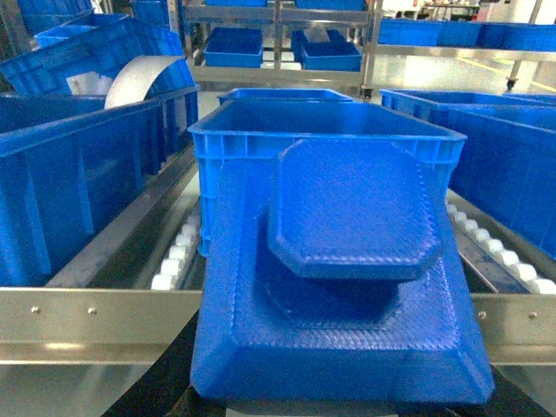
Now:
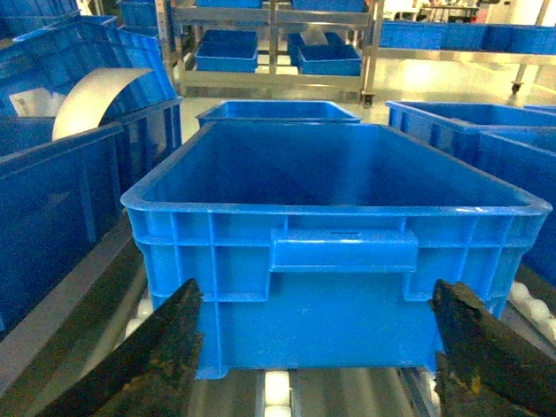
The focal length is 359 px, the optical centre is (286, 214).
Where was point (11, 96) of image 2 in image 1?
[67, 79]
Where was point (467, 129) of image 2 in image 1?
[441, 107]
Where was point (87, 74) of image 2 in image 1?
[130, 61]
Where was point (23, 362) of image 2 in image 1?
[114, 246]
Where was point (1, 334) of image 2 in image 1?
[91, 237]
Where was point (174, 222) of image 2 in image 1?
[223, 142]
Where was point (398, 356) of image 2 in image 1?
hidden
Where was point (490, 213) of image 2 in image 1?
[424, 139]
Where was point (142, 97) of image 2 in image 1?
[171, 82]
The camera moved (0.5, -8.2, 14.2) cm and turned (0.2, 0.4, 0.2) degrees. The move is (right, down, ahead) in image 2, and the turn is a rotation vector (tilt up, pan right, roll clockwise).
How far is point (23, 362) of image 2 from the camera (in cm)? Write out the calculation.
Same point in image 1: (114, 246)
Lens distortion: small
Without the rotation = (114, 246) rotated by (-0.2, -0.4, -0.2) degrees = (111, 248)
Disparity in y = 248 - 362 = -114 px
Pixels from centre = 248 - 214 = 34 px
Depth = (focal length · move down - pixels from centre · move ahead) / disparity = (359 · (-8.2) - 34 · 14.2) / (-114) = (-2943.8 - 482.8) / (-114) = -3426.6 / (-114) = 30.1 cm
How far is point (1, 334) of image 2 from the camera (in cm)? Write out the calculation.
Same point in image 1: (91, 237)
Lens distortion: small
Without the rotation = (91, 237) rotated by (-0.2, -0.4, -0.2) degrees = (88, 239)
Disparity in y = 239 - 334 = -95 px
Pixels from centre = 239 - 214 = 25 px
Depth = (focal length · move down - pixels from centre · move ahead) / disparity = (359 · (-8.2) - 25 · 14.2) / (-95) = (-2943.8 - 355) / (-95) = -3298.8 / (-95) = 34.7 cm
